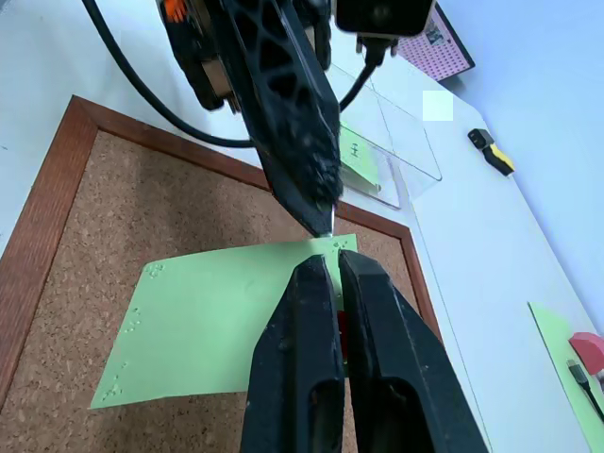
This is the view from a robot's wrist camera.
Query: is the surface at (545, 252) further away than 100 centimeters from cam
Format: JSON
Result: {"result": false}
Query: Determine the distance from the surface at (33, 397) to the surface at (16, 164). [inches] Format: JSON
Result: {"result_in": 4.2}
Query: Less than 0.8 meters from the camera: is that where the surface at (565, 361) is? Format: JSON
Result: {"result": true}
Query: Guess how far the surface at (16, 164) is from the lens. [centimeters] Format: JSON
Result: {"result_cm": 17.4}
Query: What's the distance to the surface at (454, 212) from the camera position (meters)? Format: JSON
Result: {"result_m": 0.464}
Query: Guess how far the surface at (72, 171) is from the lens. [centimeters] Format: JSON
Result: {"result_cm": 18.4}
